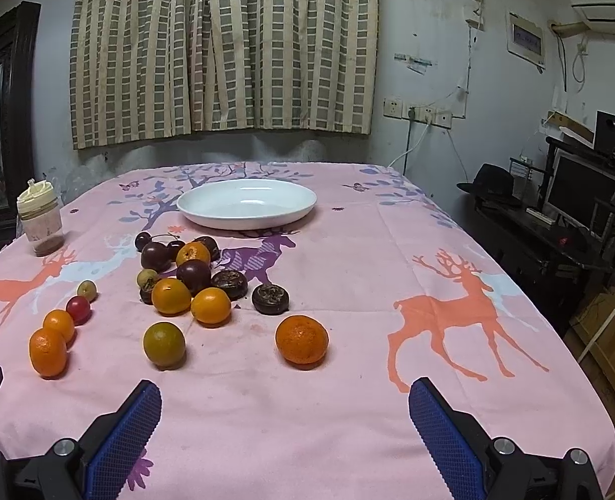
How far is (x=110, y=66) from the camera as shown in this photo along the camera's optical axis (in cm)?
101.7

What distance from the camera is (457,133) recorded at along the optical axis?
1287 mm

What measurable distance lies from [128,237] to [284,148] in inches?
39.32

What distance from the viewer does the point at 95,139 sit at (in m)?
1.154

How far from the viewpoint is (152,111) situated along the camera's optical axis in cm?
110.3

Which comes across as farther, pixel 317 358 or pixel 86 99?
pixel 86 99

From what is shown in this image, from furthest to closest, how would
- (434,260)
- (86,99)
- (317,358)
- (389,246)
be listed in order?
(86,99) → (389,246) → (434,260) → (317,358)

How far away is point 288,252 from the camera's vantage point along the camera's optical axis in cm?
41.8

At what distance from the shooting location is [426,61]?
1154 mm

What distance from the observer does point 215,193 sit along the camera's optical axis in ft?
1.998

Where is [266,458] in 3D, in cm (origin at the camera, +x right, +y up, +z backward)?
(-2.2, -12.0, -14.9)

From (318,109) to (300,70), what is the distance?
216 millimetres

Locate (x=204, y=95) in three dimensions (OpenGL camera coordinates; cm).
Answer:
(-40.8, 65.7, -111.8)

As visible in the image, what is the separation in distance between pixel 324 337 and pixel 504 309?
238 millimetres

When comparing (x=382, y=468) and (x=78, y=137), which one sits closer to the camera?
(x=382, y=468)

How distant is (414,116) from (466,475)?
1.458 meters

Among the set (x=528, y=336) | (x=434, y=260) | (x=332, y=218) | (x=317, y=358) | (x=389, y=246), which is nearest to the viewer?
(x=317, y=358)

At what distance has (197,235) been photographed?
0.454 metres

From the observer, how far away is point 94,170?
50.96 inches

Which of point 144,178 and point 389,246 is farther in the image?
point 144,178

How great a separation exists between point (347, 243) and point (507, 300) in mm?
240

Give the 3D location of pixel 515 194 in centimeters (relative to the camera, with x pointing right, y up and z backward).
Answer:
(100.7, 30.7, -124.5)

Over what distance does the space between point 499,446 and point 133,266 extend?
0.424 m
